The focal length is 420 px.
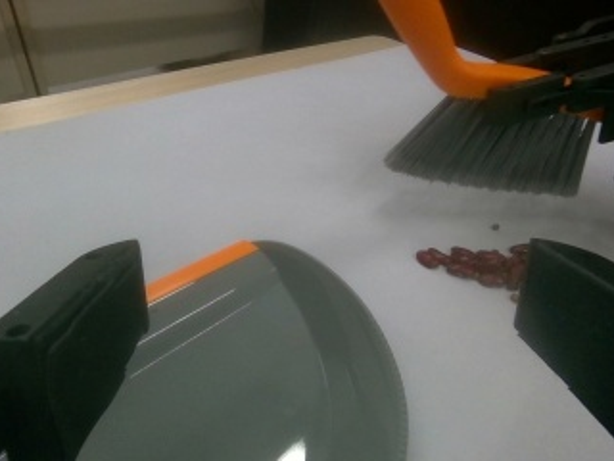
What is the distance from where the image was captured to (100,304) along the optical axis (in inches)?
2.64

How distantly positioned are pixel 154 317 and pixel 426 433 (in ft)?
0.436

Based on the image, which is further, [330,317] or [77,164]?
[77,164]

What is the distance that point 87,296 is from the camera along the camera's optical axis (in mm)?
65

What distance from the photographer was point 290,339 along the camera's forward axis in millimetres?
200

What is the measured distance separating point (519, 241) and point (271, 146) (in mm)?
197

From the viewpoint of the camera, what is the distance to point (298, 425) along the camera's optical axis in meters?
0.171

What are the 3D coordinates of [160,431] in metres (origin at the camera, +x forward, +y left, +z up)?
(0.160, 0.058, -0.079)

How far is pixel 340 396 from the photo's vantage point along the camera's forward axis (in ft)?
0.596

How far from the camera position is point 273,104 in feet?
1.328

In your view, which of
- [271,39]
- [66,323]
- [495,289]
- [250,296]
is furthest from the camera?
[271,39]

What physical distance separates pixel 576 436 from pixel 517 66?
20.1 centimetres

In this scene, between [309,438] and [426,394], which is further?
[426,394]

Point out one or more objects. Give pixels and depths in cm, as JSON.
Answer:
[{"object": "pan", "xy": [267, 365], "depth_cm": 18.8}]

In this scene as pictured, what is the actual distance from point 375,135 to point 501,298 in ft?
0.635

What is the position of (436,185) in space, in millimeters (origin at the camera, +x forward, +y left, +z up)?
(330, -101, 35)

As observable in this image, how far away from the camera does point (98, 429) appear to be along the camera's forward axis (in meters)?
0.157

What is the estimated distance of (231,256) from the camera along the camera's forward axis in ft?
0.768
